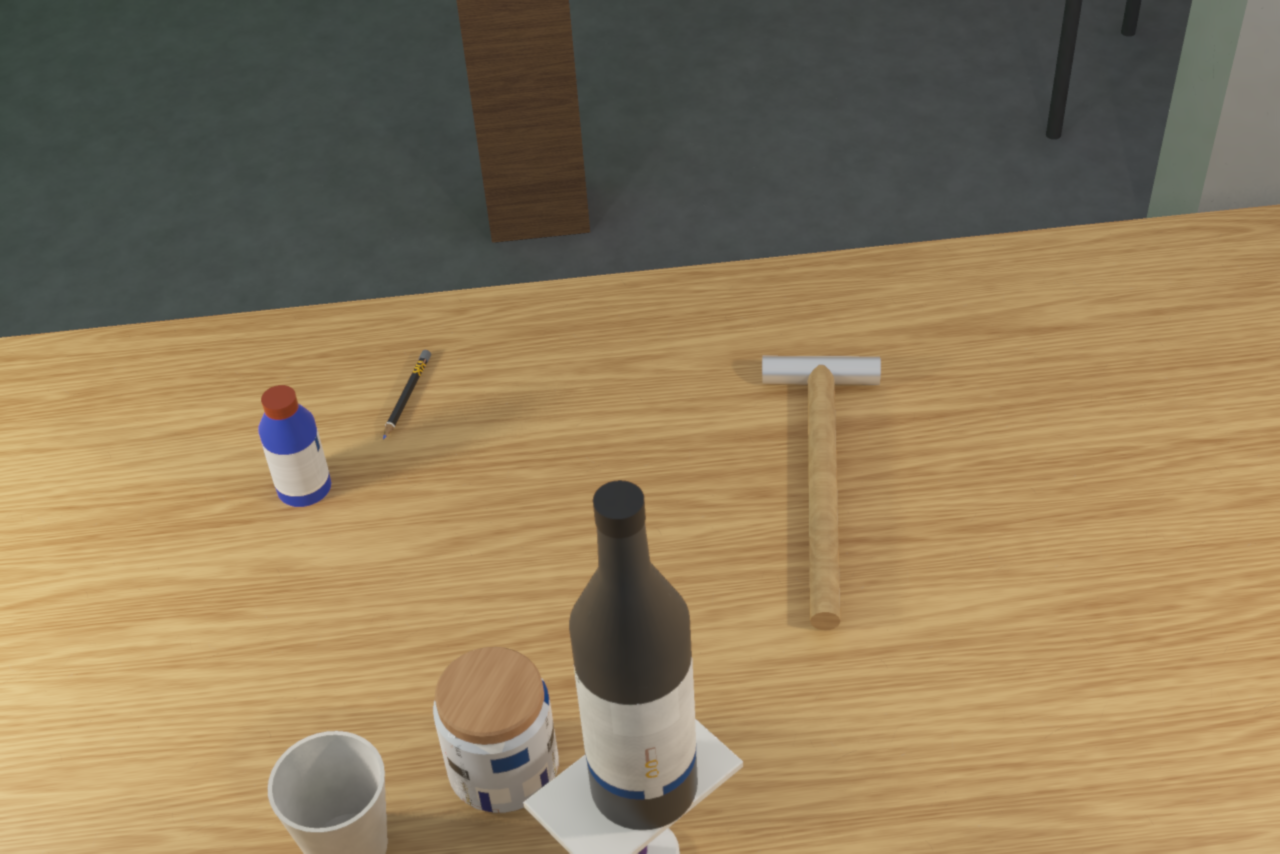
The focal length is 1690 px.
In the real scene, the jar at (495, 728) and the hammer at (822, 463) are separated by 42cm, point to point.
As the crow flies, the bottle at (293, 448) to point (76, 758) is 31cm.
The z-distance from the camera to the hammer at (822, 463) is 150cm.
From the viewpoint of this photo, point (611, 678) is 104cm away.
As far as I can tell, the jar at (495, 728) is 123cm from the camera.
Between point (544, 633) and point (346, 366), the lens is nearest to point (544, 633).
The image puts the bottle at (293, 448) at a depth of 148cm.
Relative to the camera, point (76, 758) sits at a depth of 135cm.
